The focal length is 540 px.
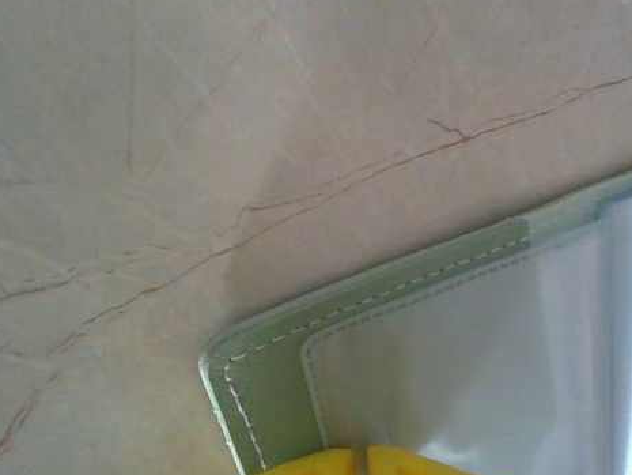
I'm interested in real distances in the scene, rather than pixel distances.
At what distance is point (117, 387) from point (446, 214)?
2.25 inches

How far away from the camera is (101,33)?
6.5 cm

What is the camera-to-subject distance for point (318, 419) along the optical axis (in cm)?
8.6

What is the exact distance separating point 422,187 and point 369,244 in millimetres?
13

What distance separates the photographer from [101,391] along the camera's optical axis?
0.244 feet

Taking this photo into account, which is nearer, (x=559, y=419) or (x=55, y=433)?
(x=55, y=433)

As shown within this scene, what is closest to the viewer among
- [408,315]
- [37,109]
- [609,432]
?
[37,109]

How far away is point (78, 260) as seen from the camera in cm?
7.0

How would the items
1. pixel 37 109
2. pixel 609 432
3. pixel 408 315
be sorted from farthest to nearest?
pixel 609 432, pixel 408 315, pixel 37 109

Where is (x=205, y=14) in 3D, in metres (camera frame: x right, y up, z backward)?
(-0.013, 0.027, -0.069)

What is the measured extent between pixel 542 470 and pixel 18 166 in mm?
108

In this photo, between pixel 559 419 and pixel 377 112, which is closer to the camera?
pixel 377 112

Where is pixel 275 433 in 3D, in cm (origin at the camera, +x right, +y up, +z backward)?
(-0.6, -3.1, -8.4)

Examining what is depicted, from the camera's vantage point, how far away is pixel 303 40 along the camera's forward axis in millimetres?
74

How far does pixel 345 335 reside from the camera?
8.5cm

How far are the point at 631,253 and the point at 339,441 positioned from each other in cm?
6.7

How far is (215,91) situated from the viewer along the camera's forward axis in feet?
0.23

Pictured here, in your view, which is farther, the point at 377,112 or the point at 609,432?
the point at 609,432

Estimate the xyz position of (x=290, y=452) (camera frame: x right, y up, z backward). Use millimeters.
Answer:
(-4, -35, -86)

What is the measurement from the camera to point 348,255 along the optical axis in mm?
84

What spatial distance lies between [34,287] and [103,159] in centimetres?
1.8

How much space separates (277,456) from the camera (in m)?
0.09

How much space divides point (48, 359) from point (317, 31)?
5.6 centimetres
